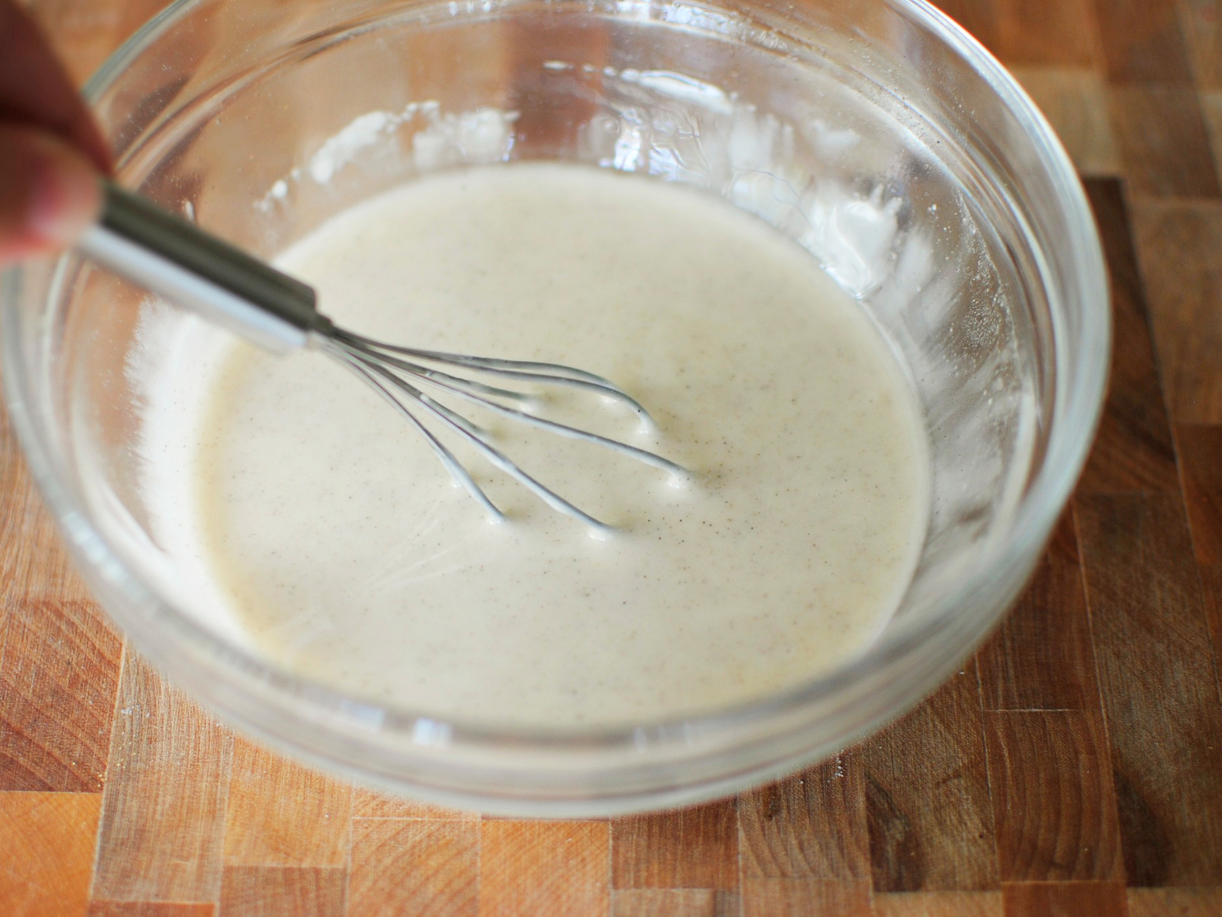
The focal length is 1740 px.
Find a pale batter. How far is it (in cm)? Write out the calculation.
Pixel: (535, 576)
Edges: (187, 484), (923, 450)
Span in the image = √((923 - 187)² + (484 - 450)²) = 737 px
Physical span ≈ 17.0 cm
Distance = focal length · physical span / span in the image = 1740 · 17.0 / 737 = 40.1 cm
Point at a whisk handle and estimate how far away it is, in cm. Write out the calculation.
Pixel: (201, 273)
Edges: (98, 221), (324, 330)
Span in the image = √((324 - 98)² + (330 - 221)²) = 251 px
Physical span ≈ 4.6 cm
Distance = focal length · physical span / span in the image = 1740 · 4.6 / 251 = 31.9 cm
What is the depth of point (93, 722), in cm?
37.7
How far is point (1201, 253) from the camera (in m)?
0.43
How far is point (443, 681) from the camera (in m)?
0.38
